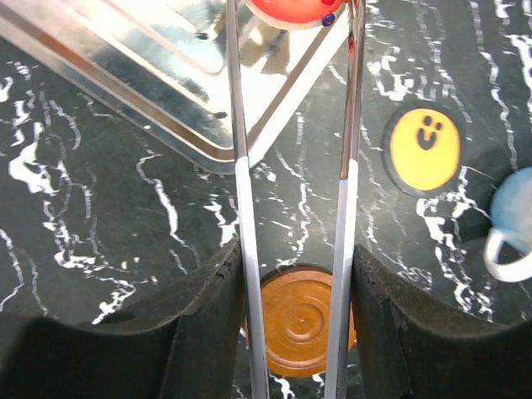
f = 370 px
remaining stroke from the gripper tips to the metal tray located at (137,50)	19.5 cm
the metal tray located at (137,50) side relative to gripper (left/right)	left
